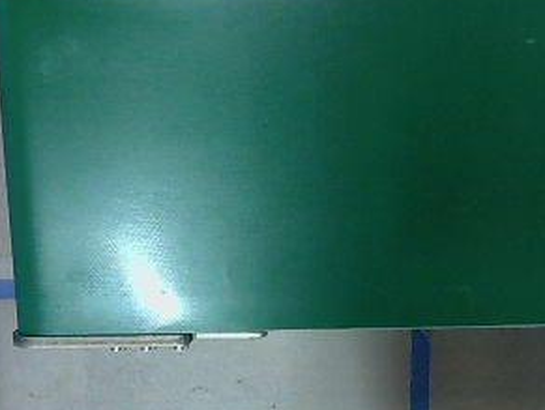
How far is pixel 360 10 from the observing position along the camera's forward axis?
1.216 feet

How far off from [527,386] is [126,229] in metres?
0.224

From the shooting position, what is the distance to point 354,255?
380mm

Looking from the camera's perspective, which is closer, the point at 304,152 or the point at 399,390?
the point at 304,152

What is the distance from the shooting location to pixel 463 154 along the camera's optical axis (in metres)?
0.373

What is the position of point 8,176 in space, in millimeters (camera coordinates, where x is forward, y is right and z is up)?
(393, -115, 12)

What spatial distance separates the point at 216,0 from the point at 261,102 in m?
0.046

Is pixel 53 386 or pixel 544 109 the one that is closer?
pixel 544 109

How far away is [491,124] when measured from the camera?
37.1cm

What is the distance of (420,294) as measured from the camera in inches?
14.87

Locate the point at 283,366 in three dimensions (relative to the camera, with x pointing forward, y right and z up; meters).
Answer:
(0.458, 0.006, -0.085)

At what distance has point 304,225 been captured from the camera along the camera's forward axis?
38.1 cm

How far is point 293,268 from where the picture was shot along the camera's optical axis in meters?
0.382

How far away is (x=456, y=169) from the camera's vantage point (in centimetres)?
37.4

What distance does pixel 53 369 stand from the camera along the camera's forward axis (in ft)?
1.539

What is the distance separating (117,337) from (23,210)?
69 mm

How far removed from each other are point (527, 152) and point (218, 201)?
0.136m

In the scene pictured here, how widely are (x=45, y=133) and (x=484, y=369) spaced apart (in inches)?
9.73

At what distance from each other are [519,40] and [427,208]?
0.081 metres

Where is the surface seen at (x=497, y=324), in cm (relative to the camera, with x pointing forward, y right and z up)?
(37.5, 9.9, -5.3)

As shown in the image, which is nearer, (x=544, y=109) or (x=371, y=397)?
(x=544, y=109)
